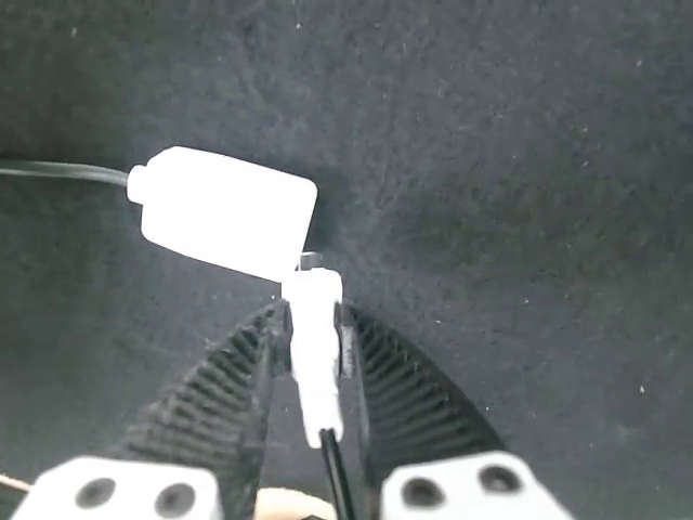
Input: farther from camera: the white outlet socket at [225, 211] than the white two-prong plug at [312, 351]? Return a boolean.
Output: true
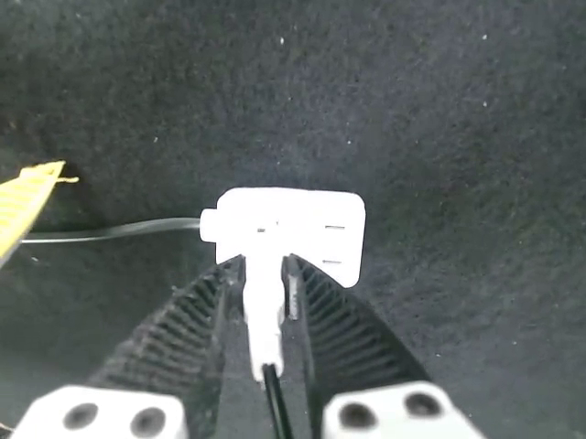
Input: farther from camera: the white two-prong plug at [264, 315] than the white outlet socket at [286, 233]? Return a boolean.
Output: false
